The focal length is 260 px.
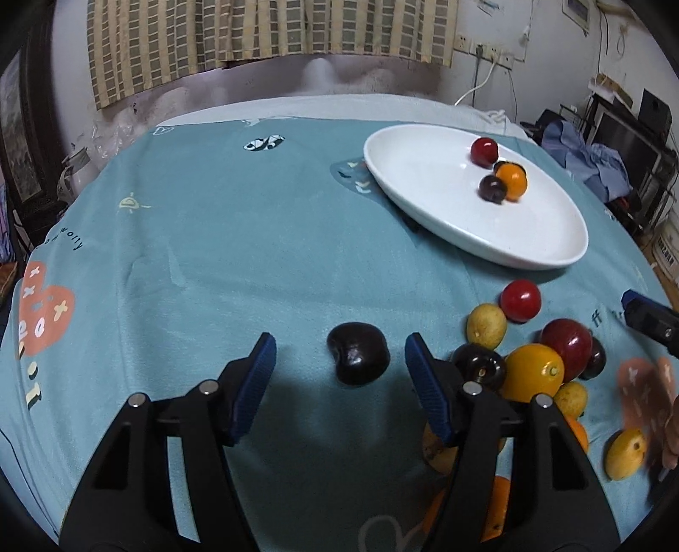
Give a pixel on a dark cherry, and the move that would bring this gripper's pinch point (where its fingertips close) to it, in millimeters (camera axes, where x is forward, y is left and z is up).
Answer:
(359, 359), offset (-17, -9, -6)

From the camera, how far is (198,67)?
0.599 m

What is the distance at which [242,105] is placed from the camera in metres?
0.464

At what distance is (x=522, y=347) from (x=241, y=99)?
112.8 centimetres

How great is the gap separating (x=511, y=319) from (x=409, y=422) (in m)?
0.101

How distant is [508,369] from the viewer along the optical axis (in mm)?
107

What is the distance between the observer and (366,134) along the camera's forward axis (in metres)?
0.331

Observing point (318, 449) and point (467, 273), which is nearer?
point (318, 449)

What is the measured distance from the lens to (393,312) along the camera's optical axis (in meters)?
0.153

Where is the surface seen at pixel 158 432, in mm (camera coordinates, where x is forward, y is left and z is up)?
(56, 57, -52)

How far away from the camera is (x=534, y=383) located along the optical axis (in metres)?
0.092

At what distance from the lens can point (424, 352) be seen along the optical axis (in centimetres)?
9.7

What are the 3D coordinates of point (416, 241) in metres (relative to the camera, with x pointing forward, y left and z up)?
(0.188, -0.057, 0.021)

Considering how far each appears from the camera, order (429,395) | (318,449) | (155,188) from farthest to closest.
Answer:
(155,188)
(318,449)
(429,395)

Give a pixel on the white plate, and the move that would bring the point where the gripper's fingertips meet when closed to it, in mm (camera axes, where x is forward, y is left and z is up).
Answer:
(424, 182), offset (116, -87, 124)

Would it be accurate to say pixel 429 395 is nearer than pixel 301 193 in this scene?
Yes

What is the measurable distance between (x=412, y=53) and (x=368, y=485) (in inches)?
40.44

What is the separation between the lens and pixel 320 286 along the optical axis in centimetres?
16.4

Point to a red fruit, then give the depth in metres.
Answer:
[484,151], 0.267 metres

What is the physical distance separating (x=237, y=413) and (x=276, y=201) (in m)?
0.187
